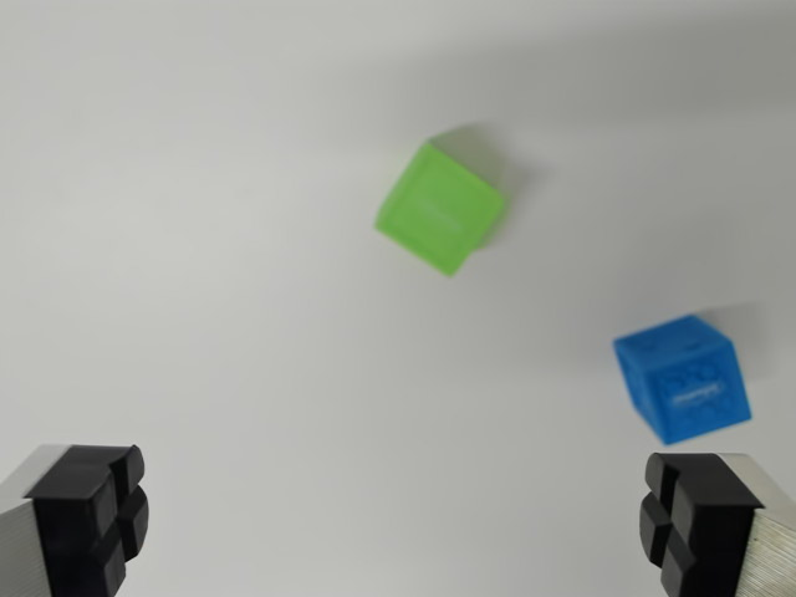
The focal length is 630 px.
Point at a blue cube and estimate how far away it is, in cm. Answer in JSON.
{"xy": [680, 372], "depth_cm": 37.0}
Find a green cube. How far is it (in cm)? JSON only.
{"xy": [440, 210], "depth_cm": 34.5}
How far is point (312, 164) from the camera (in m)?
0.388
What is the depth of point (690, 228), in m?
0.394
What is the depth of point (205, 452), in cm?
44.4
